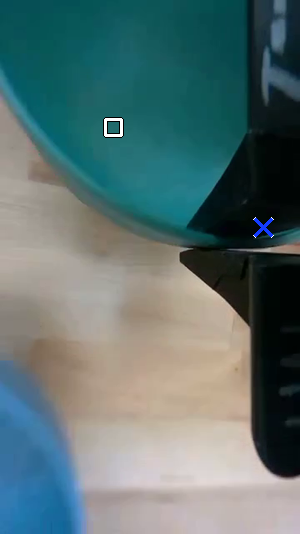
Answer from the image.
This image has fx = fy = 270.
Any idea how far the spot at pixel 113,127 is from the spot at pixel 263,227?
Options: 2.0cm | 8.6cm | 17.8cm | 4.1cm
8.6cm
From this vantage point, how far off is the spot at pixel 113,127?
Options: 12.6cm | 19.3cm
12.6cm
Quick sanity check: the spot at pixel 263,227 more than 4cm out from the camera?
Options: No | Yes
Yes
